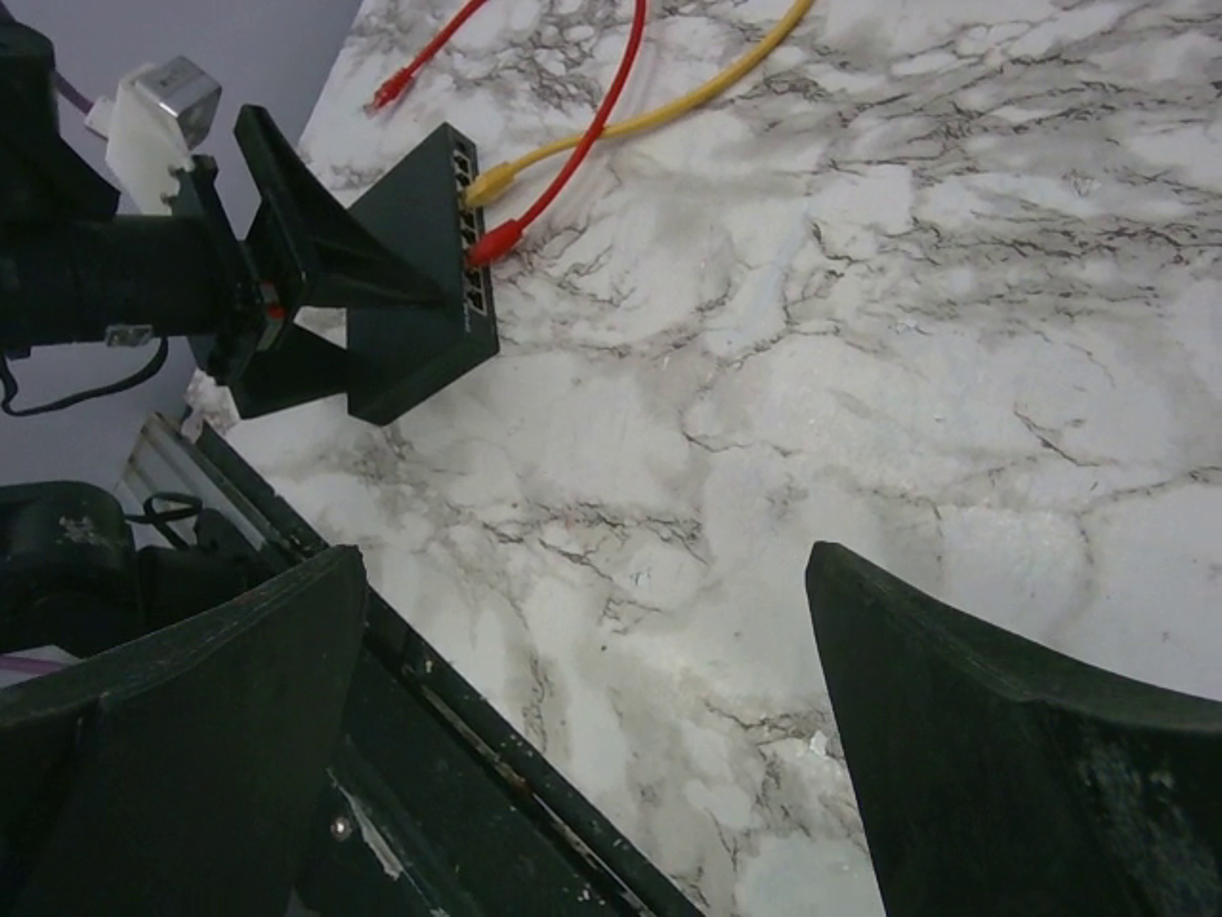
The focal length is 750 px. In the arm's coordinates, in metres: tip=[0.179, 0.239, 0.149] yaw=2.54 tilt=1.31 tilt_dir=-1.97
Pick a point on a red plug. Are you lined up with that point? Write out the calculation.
Red plug: at (499, 239)
Spot straight below the gripper: (846, 636)
Gap right in the picture ~ -0.151 m
Gap up in the picture ~ 0.219 m
Picture right, in the arm's axes = (cos(yaw), sin(yaw)) = (cos(2.54), sin(2.54)) = (-0.824, 0.566)
Picture up, in the arm's axes = (-sin(yaw), cos(yaw)) = (-0.566, -0.824)
Move = gap right * picture right + gap up * picture up = -0.151 * (-0.824, 0.566) + 0.219 * (-0.566, -0.824) = (0.000, -0.266) m
Goal = tip + move = (0.179, 0.239) + (0.000, -0.266) = (0.179, -0.027) m
Length of the move = sqrt(0.000**2 + (-0.266)**2) = 0.266 m
Lined up (within 0.02 m)? 0.266 >= 0.02, so no
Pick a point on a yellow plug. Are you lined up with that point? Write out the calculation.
Yellow plug: at (489, 182)
Spot straight below the gripper: (846, 636)
Gap right in the picture ~ -0.161 m
Gap up in the picture ~ 0.262 m
Picture right, in the arm's axes = (cos(yaw), sin(yaw)) = (cos(2.54), sin(2.54)) = (-0.824, 0.566)
Picture up, in the arm's axes = (-sin(yaw), cos(yaw)) = (-0.566, -0.824)
Move = gap right * picture right + gap up * picture up = -0.161 * (-0.824, 0.566) + 0.262 * (-0.566, -0.824) = (-0.016, -0.307) m
Goal = tip + move = (0.179, 0.239) + (-0.016, -0.307) = (0.163, -0.068) m
Length of the move = sqrt((-0.016)**2 + (-0.307)**2) = 0.307 m
Lined up (within 0.02 m)? 0.307 >= 0.02, so no
